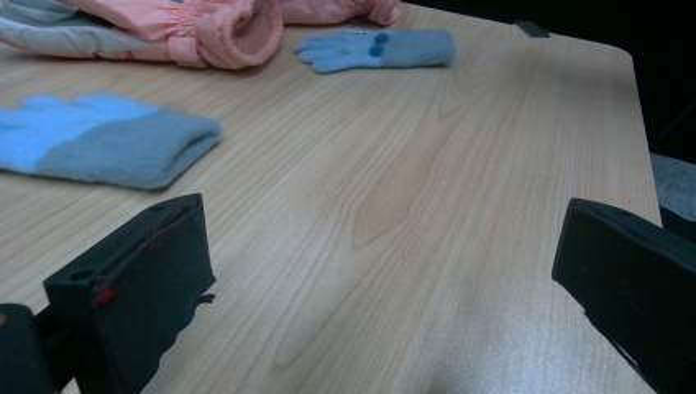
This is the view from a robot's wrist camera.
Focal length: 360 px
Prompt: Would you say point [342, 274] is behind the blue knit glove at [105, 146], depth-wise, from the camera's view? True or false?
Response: False

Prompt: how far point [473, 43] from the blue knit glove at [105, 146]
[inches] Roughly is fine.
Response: The distance is about 13 in.

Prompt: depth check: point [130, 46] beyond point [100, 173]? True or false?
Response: True

